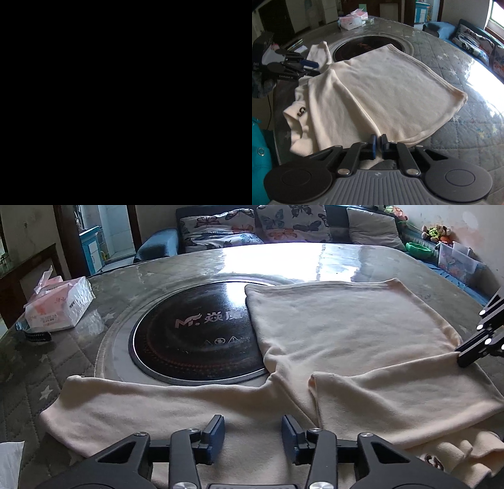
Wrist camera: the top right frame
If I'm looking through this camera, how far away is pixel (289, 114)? 0.182 m
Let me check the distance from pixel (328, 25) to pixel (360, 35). 0.431 m
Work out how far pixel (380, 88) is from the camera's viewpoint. 0.244 m
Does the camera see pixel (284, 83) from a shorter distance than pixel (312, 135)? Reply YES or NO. NO
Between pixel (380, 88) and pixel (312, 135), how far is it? 0.163 m
